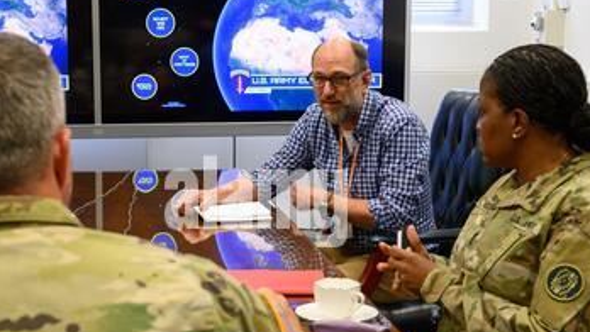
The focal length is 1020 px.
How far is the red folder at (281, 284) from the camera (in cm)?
220.1
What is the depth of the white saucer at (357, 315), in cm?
191.9
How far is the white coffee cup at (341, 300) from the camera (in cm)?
190.3
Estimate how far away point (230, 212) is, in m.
2.99
